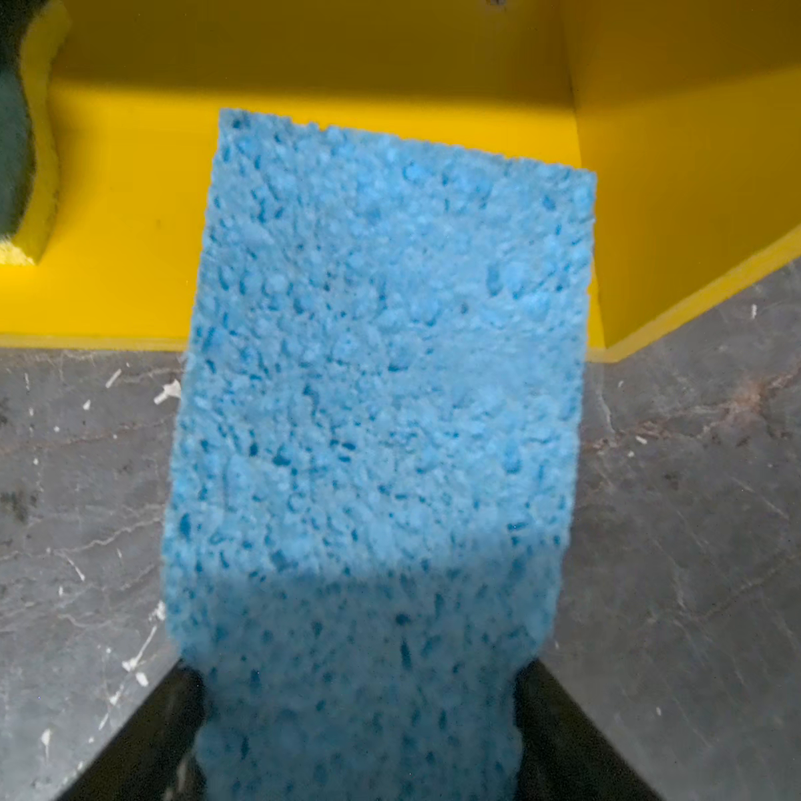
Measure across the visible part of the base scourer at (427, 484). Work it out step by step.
Actual size ≈ 7.3 cm
Edges: (174, 449), (572, 505)
Size in the image = √((572 - 174)² + (505 - 449)²) = 402 px
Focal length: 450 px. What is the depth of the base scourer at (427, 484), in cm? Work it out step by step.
Distance = focal length × actual size / size in the image = 450 × 7.3 / 402 = 8.2 cm
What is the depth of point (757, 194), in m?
0.111
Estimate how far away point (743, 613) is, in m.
0.164
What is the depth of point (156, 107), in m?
0.188
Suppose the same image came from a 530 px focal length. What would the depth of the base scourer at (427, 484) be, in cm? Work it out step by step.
Distance = focal length × actual size / size in the image = 530 × 7.3 / 402 = 9.6 cm
